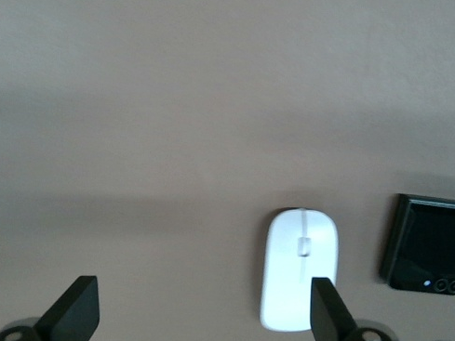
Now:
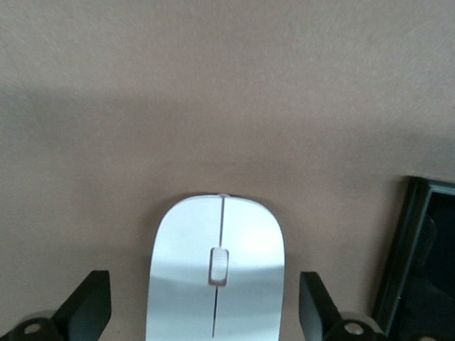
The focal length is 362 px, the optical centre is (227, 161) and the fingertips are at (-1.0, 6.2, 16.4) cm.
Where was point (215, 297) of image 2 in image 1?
[302, 263]
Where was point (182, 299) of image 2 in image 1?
[283, 265]
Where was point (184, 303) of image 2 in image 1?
[284, 265]
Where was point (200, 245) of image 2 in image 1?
[293, 235]
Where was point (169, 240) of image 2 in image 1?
[277, 233]
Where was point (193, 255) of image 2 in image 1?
[290, 241]
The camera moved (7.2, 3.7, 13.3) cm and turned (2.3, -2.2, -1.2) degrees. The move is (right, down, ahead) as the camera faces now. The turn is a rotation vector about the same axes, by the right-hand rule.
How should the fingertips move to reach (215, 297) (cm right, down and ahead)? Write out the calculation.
Same point in image 1: (302, 263)
Lens distortion: small
Without the rotation = (302, 263) rotated by (-2.3, 2.2, 1.2) degrees = (315, 282)
Shift in x = 315 - 215 = 100 px
Pixels from centre = 315 - 227 = 88 px
Depth = (focal length · move right - pixels from centre · move ahead) / shift = (362 · 7.2 - 88 · 13.3) / 100 = (2606.4 - 1170.4) / 100 = 1436 / 100 = 14.4 cm
Right of the camera = (x - centre x) · depth / focal length = (215 - 227) · 14.4 / 362 = -0.5 cm
Down from the camera = (y - centre y) · depth / focal length = (297 - 161) · 14.4 / 362 = 5.4 cm
Offset = (right, down, depth) - fingertips = (-0.5, 5.4, 14.4) - (-1.0, 6.2, 16.4) = (0.5, -0.8, -2.0) cm
Between the fingers? yes
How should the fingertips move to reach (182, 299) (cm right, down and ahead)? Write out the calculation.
Same point in image 1: (283, 265)
Lens distortion: small
Without the rotation = (283, 265) rotated by (-2.3, 2.2, 1.2) degrees = (296, 283)
Shift in x = 296 - 182 = 114 px
Pixels from centre = 296 - 227 = 69 px
Depth = (focal length · move right - pixels from centre · move ahead) / shift = (362 · 7.2 - 69 · 13.3) / 114 = (2606.4 - 917.7) / 114 = 1688.7 / 114 = 14.8 cm
Right of the camera = (x - centre x) · depth / focal length = (182 - 227) · 14.8 / 362 = -1.8 cm
Down from the camera = (y - centre y) · depth / focal length = (299 - 161) · 14.8 / 362 = 5.6 cm
Offset = (right, down, depth) - fingertips = (-1.8, 5.6, 14.8) - (-1.0, 6.2, 16.4) = (-0.8, -0.6, -1.6) cm
Between the fingers? yes
